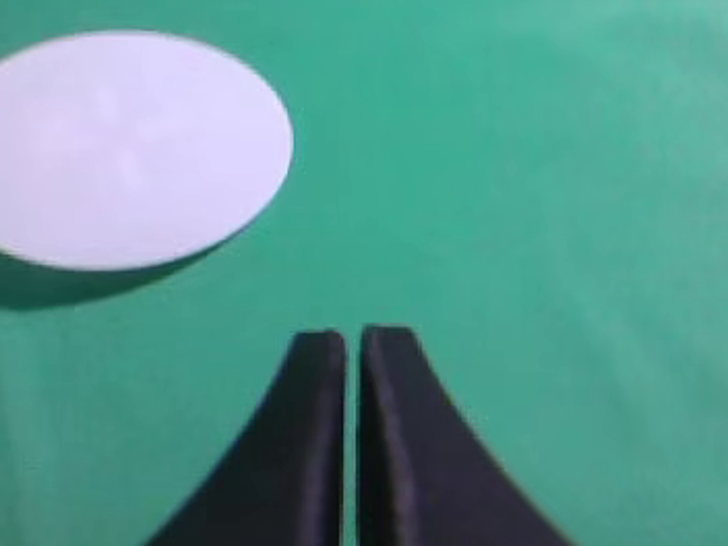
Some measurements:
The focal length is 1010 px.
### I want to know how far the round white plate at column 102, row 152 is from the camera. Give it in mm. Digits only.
343

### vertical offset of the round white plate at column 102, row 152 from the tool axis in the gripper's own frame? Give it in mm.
55 down

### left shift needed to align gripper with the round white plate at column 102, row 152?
yes

